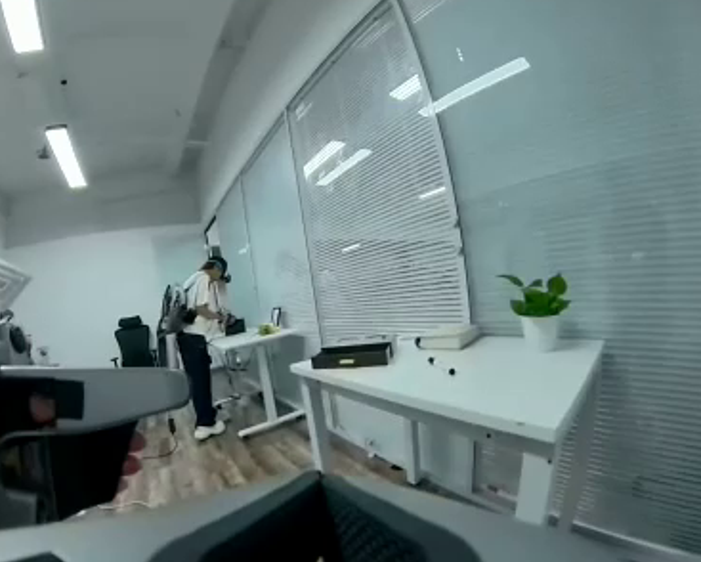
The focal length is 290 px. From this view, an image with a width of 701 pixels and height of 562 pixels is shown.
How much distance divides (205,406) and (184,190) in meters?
3.403

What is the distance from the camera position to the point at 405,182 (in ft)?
4.241

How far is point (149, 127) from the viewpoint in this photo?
284.8cm

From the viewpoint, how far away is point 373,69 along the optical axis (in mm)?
1364

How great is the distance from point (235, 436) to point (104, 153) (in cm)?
381.0

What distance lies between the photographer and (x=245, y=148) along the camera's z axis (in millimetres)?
2525

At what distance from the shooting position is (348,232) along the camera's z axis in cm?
163.1

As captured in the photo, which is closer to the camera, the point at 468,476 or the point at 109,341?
the point at 468,476

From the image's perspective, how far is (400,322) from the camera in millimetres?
1384

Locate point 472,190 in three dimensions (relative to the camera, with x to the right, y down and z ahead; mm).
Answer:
(458, -350, 1056)

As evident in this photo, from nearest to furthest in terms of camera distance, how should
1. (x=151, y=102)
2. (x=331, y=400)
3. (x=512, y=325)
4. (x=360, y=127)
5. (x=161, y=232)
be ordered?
1. (x=512, y=325)
2. (x=360, y=127)
3. (x=331, y=400)
4. (x=151, y=102)
5. (x=161, y=232)

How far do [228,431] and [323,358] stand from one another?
1.803 metres

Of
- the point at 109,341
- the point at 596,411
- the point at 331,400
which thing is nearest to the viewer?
the point at 596,411

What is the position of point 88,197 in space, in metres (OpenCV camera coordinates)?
(-3.608, -1.335, 3.176)

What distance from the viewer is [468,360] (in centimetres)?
74.5

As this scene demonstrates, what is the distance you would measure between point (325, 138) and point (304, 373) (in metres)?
1.428

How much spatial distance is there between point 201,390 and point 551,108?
2.668 meters

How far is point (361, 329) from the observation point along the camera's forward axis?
1611 millimetres

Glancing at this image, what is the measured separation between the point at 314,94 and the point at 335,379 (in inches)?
70.67

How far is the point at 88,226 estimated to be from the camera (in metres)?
3.145

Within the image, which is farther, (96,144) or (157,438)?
(96,144)

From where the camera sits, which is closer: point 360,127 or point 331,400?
point 360,127

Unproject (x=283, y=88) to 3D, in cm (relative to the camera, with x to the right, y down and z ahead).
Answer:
(-46.0, -141.6, 194.3)
